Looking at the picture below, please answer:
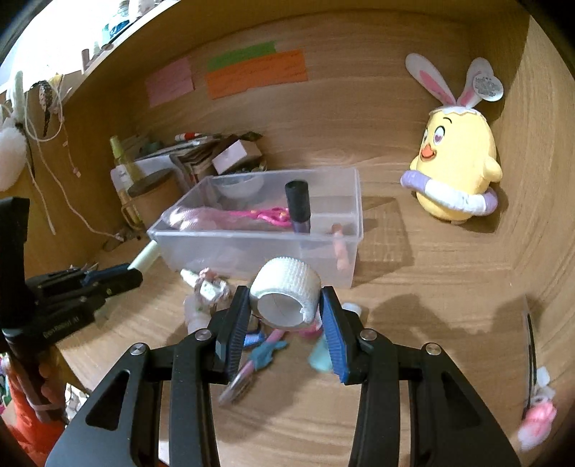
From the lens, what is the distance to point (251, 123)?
0.398m

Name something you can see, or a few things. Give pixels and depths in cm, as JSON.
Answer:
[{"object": "dark purple tube", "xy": [298, 206], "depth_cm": 24.3}, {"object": "small bowl", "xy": [241, 186], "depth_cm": 36.3}]

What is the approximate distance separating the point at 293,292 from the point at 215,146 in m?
0.386

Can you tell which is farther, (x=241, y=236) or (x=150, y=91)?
(x=150, y=91)

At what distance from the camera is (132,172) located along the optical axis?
0.344m

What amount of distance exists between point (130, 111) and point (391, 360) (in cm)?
69.4

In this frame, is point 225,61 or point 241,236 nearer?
point 241,236

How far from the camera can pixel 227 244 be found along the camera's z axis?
229 mm

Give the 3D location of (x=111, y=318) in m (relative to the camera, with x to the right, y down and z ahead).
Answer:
(-0.252, 0.117, 0.240)

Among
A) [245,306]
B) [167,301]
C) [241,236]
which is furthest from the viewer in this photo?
[167,301]

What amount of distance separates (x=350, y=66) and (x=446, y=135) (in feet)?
0.656

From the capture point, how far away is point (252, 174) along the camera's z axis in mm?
339

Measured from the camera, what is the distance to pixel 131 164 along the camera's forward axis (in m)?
0.338

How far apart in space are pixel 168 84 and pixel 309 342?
0.563 meters

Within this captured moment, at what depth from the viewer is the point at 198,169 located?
0.375 meters

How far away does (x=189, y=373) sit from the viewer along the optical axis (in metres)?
0.056

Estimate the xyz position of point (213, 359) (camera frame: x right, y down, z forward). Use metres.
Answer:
(-0.025, 0.043, 0.068)

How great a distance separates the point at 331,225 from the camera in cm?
32.1
